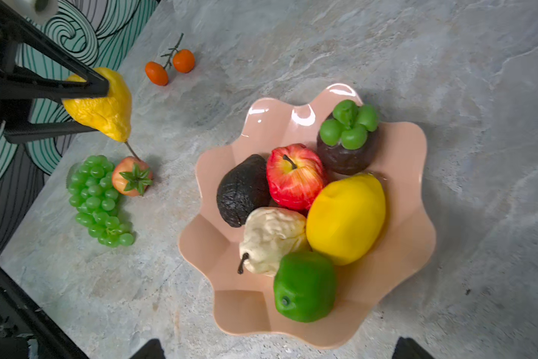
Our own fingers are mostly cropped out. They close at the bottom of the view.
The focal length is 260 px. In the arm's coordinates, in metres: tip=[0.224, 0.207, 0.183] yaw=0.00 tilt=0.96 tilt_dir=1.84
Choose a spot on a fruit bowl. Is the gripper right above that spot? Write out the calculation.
Fruit bowl: pixel (279, 124)
Going straight down, the gripper lands at: (327, 343)
Offset right in the picture ≈ -0.042 m
Offset up in the picture ≈ 0.222 m
Picture right, in the arm's axes = (cos(yaw), sin(yaw)) = (cos(0.00), sin(0.00)) = (1.000, 0.000)
Picture up, in the arm's axes = (-sin(yaw), cos(yaw)) = (0.000, 1.000)
Move = offset right · picture right + offset up · picture up = -0.042 · (1.000, 0.000) + 0.222 · (0.000, 1.000) = (-0.042, 0.222) m
New position = tip + move = (0.224, 0.207) + (-0.042, 0.222) = (0.182, 0.429) m
Distance to move = √((-0.042)² + 0.222²) = 0.226 m
Lined up (within 0.02 m)? 0.226 ≥ 0.02, so no
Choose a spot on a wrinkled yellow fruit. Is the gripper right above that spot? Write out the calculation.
Wrinkled yellow fruit: pixel (105, 113)
Going straight down, the gripper lands at: (327, 343)
Offset right in the picture ≈ -0.167 m
Offset up in the picture ≈ 0.175 m
Picture right, in the arm's axes = (cos(yaw), sin(yaw)) = (cos(0.00), sin(0.00)) = (1.000, 0.000)
Picture up, in the arm's axes = (-sin(yaw), cos(yaw)) = (0.000, 1.000)
Move = offset right · picture right + offset up · picture up = -0.167 · (1.000, 0.000) + 0.175 · (0.000, 1.000) = (-0.167, 0.175) m
New position = tip + move = (0.224, 0.207) + (-0.167, 0.175) = (0.057, 0.382) m
Distance to move = √((-0.167)² + 0.175²) = 0.242 m
Lined up (within 0.02 m)? 0.242 ≥ 0.02, so no
